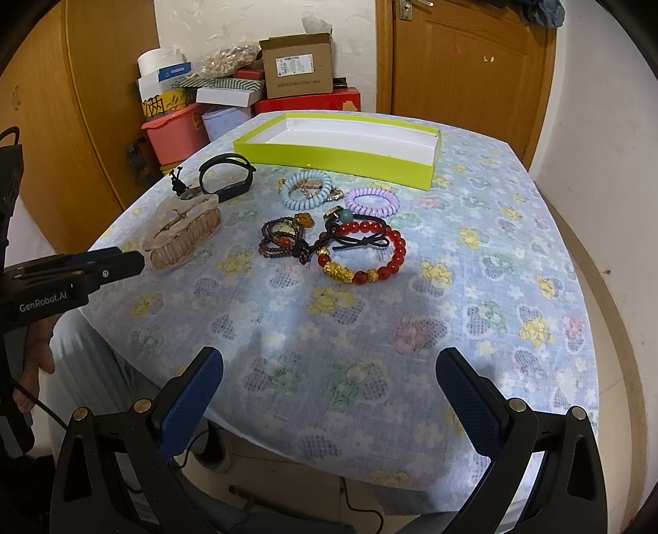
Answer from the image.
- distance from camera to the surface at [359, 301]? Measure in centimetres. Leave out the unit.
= 17.6
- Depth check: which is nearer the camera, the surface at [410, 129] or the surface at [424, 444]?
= surface at [424, 444]
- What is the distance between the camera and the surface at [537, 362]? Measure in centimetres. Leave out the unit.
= 13.0
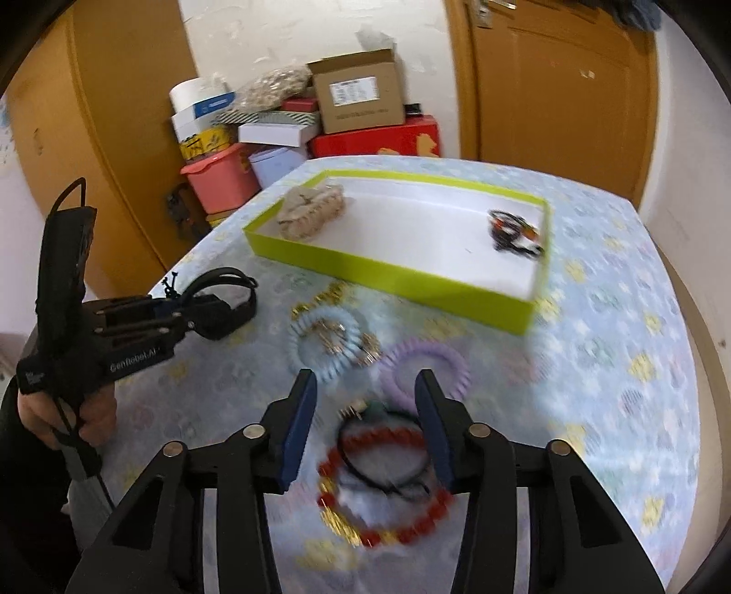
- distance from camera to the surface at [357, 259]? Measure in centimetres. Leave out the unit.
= 20.3
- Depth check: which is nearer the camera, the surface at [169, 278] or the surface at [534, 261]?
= surface at [534, 261]
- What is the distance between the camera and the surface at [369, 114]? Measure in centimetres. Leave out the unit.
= 68.8
